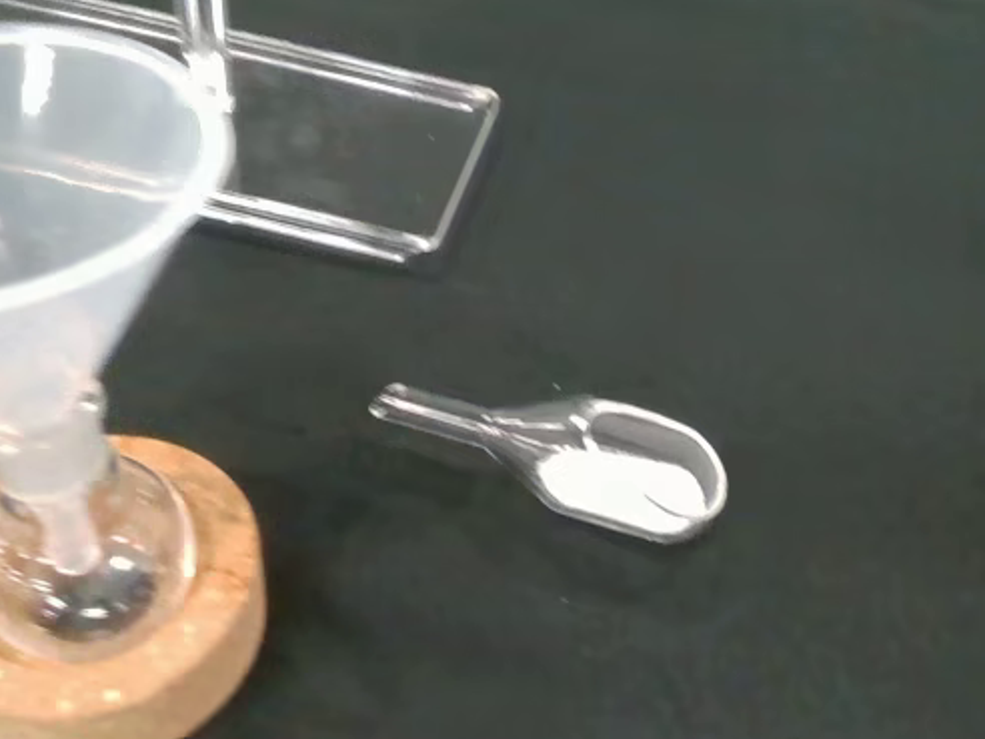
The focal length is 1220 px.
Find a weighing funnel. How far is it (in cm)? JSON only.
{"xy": [601, 465], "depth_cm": 34.9}
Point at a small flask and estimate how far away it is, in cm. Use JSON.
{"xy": [71, 553], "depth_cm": 26.1}
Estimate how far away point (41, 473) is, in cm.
24.2
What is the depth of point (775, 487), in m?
0.37
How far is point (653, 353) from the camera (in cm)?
39.7
